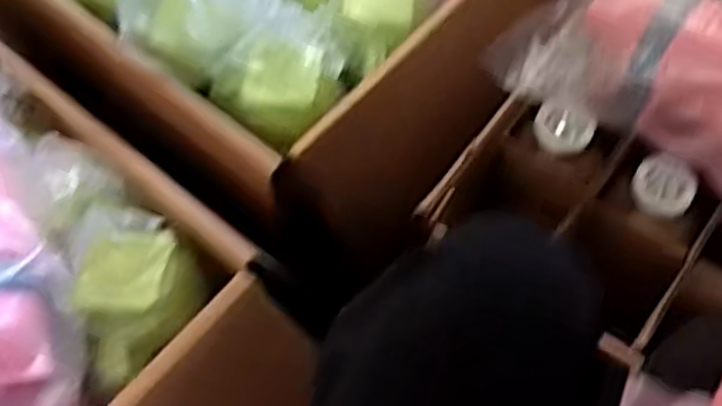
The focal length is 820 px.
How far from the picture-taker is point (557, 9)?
72.1 centimetres

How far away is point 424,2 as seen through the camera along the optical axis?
78.1cm

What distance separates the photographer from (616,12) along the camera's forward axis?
2.197 ft

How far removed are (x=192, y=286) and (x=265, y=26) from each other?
0.226 m

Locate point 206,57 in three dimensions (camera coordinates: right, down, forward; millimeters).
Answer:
(-127, -126, 721)

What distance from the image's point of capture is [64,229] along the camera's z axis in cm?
62.6

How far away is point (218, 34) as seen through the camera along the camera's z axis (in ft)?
2.339

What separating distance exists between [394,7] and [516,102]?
0.149 m

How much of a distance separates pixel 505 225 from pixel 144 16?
38.1 cm

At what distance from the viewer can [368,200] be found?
72.7 cm

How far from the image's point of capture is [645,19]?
0.662m

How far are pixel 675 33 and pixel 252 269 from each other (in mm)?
388

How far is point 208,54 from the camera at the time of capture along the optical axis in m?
0.720

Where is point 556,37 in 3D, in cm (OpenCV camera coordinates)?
(18.1, -15.3, 72.7)

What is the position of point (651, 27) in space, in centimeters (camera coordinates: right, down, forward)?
(24.8, -15.0, 66.0)

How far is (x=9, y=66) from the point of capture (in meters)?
0.719
